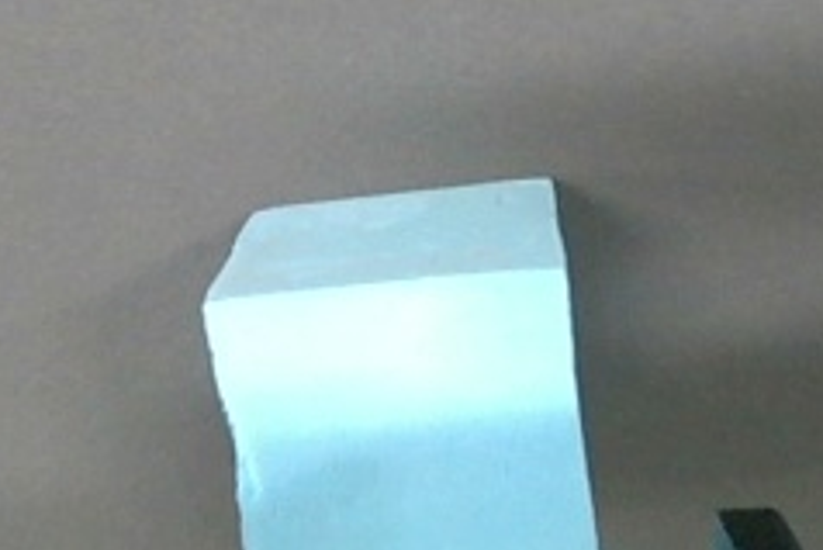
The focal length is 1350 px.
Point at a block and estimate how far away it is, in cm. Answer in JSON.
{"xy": [409, 409], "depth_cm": 21.4}
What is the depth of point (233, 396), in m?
0.216
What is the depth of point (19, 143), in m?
0.279
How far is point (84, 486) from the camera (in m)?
0.290
